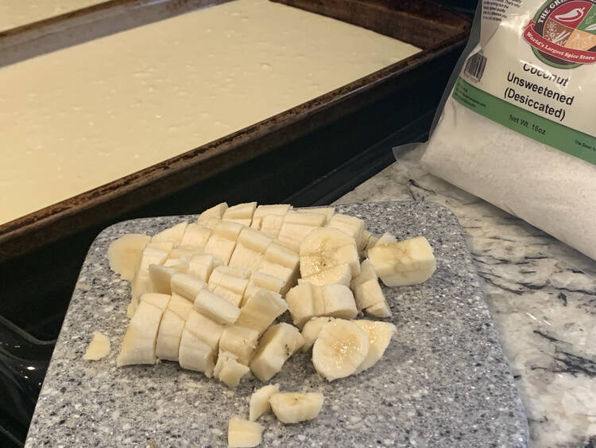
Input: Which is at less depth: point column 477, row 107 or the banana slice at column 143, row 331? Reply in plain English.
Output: Out of point column 477, row 107 and the banana slice at column 143, row 331, closest to the camera is the banana slice at column 143, row 331.
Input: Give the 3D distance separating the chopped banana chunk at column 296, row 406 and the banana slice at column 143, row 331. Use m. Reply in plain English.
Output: The distance from the chopped banana chunk at column 296, row 406 to the banana slice at column 143, row 331 is 0.074 m.
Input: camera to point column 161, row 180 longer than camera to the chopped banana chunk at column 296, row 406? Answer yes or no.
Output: Yes
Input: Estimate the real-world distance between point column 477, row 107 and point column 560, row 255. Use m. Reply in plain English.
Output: A string stretched from point column 477, row 107 to point column 560, row 255 would measure 0.092 m.
